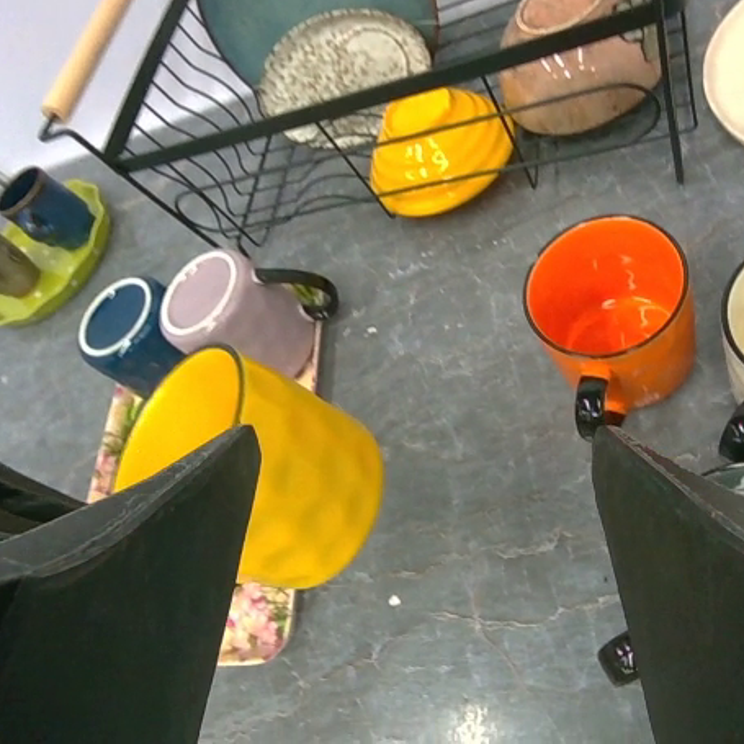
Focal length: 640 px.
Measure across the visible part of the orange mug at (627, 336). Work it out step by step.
Real size ≈ 11.1 cm
Edge pixels: (577, 224), (656, 400)
Apparent size = √((656 − 577)² + (400 − 224)²) = 193 px
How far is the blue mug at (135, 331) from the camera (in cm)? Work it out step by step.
Real size ≈ 7.0 cm
Edge pixels: (100, 371), (161, 303)
Apparent size = √((161 − 100)² + (371 − 303)²) = 91 px
Depth = focal length × real size / apparent size = 640 × 7.0 / 91 = 49.2 cm
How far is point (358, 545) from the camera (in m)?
0.277
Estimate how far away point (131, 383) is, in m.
0.502
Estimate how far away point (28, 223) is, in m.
0.660
